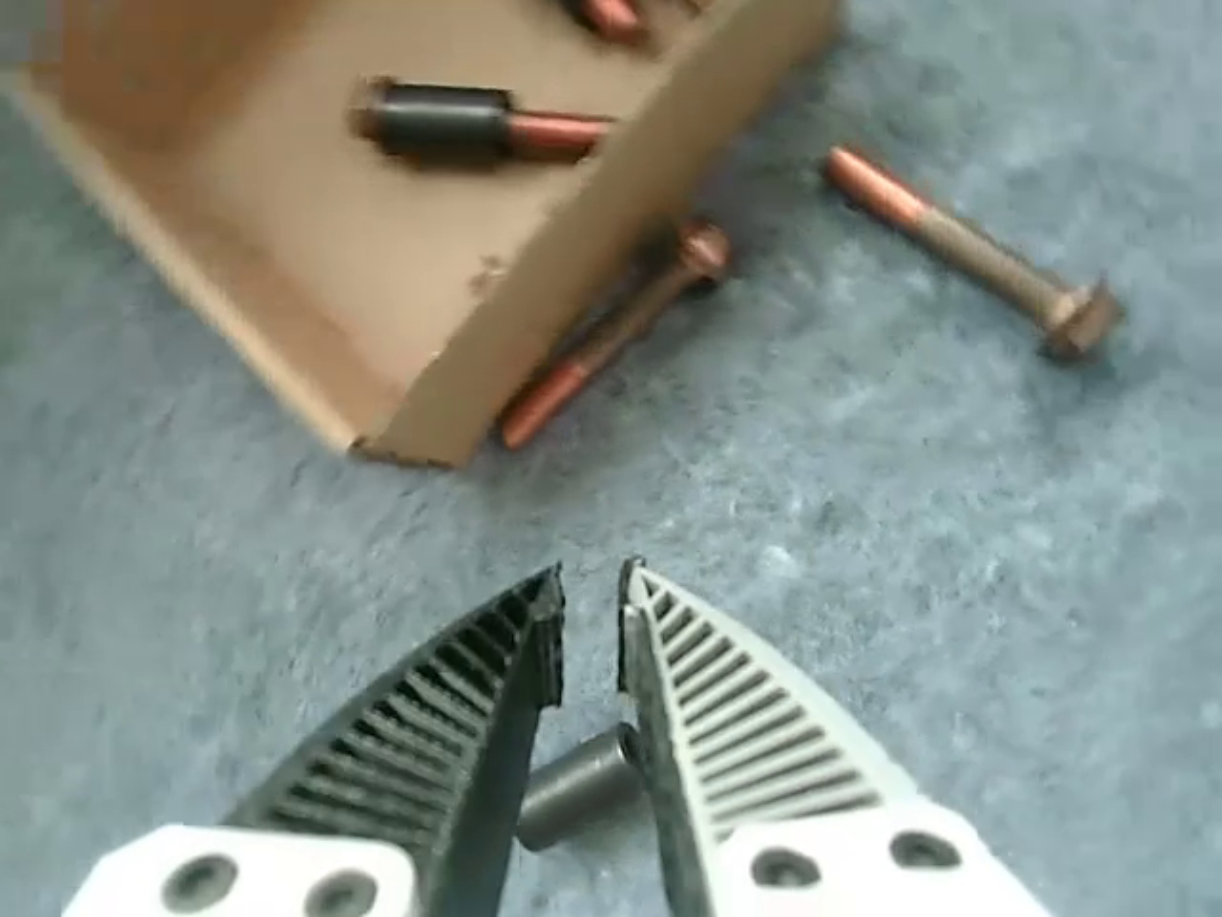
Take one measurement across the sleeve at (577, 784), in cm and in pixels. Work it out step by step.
Physical size ≈ 1.6 cm
Edges: (561, 756), (598, 819)
Size in the image = sqrt((598 - 561)^2 + (819 - 756)^2) = 73 px
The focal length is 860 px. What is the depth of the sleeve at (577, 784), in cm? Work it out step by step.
Distance from the camera = focal length * physical size / size in the image = 860 * 1.6 / 73 = 18.8 cm
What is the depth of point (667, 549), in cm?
21.4
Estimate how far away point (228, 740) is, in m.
0.250
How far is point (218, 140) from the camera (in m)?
0.266
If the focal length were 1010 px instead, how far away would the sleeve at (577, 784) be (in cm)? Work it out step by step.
Distance from the camera = focal length * physical size / size in the image = 1010 * 1.6 / 73 = 22.1 cm
